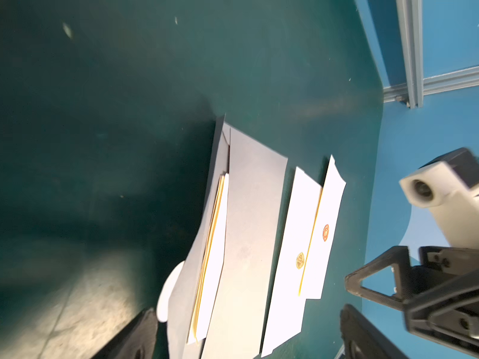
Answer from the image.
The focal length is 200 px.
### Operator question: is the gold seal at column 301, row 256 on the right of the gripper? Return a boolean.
true

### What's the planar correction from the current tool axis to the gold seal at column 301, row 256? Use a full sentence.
The sideways and vertical offset from the gripper's axis to the gold seal at column 301, row 256 is 7.6 centimeters right and 12.0 centimeters down.

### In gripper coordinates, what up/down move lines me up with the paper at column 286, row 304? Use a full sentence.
The up/down move of the end effector in its own frame that lines it up with the paper at column 286, row 304 is 16.1 centimeters down.

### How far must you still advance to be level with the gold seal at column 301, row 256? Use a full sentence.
Along where the gripper points, the separation between its tips and the gold seal at column 301, row 256 is 15.8 centimeters.

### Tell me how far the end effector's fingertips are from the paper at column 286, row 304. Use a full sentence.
Right now, the paper at column 286, row 304 is 20.6 centimeters from the gripper tips.

